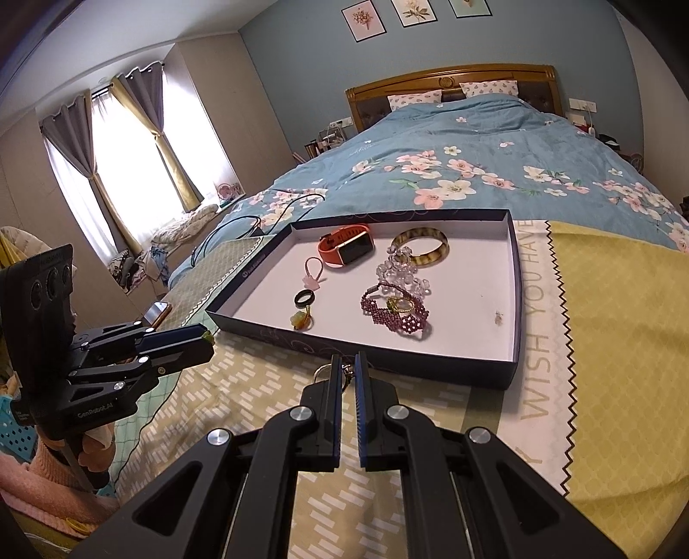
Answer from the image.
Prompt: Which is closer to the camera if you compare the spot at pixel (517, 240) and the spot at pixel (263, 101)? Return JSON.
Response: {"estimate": "spot at pixel (517, 240)"}

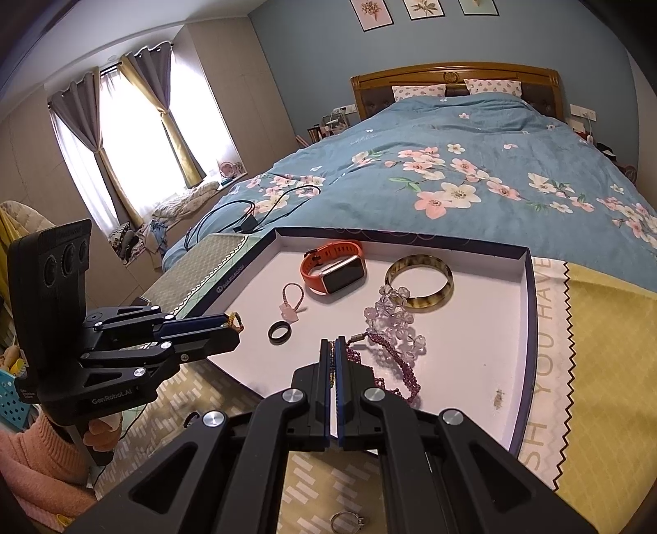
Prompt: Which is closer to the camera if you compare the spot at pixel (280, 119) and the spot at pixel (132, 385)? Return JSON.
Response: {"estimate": "spot at pixel (132, 385)"}

